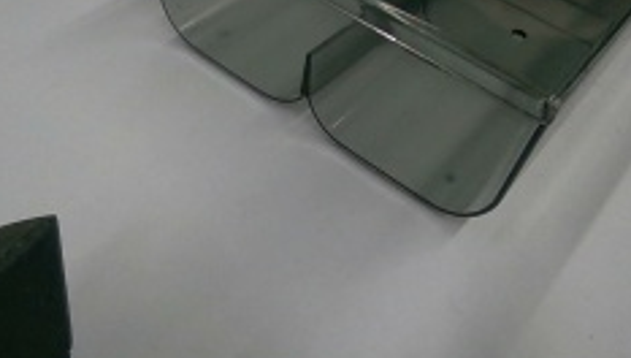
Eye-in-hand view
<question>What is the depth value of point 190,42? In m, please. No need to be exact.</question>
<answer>0.19 m.</answer>
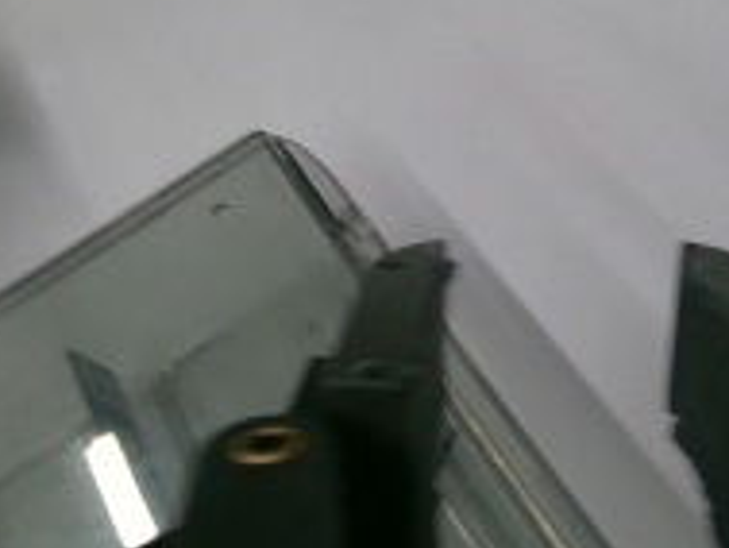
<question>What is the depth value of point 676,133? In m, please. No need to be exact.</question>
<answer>0.20 m.</answer>
